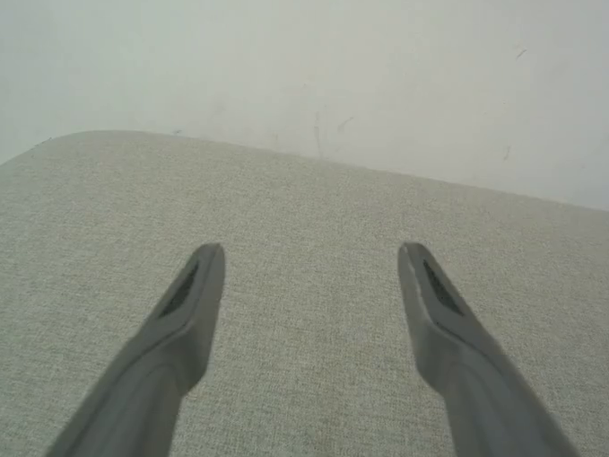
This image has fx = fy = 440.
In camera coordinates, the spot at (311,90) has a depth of 58 cm.
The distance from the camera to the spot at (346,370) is 24 cm.
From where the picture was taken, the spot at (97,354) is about 24 cm away.
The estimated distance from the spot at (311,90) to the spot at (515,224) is 32 cm.
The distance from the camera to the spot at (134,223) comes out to 33 cm.
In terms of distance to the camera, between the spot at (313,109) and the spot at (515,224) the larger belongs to the spot at (313,109).
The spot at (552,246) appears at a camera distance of 35 cm.
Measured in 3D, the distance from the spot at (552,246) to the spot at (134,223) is 32 cm.
